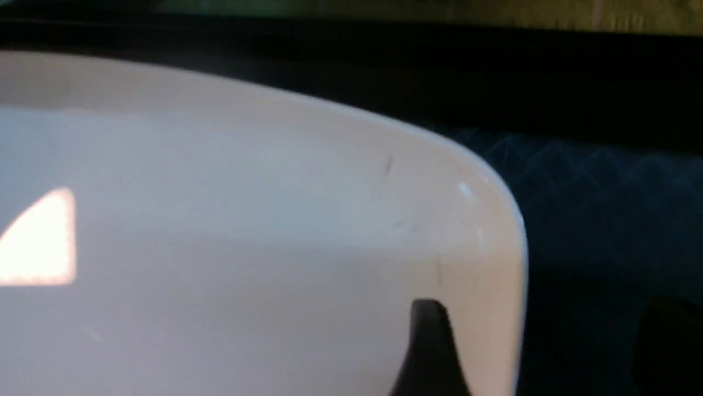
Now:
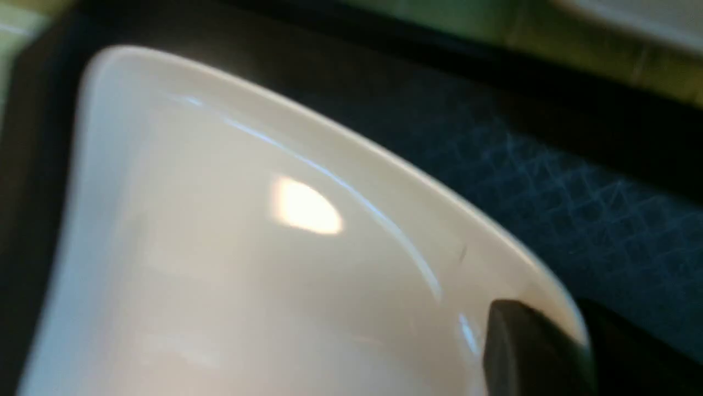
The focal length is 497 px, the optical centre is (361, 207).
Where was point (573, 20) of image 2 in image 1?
out of view
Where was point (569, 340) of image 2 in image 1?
on the gripper
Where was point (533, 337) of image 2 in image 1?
on the gripper
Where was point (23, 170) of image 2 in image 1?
out of view
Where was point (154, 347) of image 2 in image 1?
out of view
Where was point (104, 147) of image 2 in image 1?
out of view
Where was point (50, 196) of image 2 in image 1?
out of view
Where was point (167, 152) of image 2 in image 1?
out of view
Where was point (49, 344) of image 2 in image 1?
out of view
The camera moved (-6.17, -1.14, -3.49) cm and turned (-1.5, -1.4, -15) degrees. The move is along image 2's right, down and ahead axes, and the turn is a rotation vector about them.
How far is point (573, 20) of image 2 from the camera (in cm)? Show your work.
In image 1: out of view, so can't triangulate
Depth ≈ 19.9 cm
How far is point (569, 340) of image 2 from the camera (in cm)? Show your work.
In image 1: it moves with the camera, so can't triangulate
Depth ≈ 9.8 cm
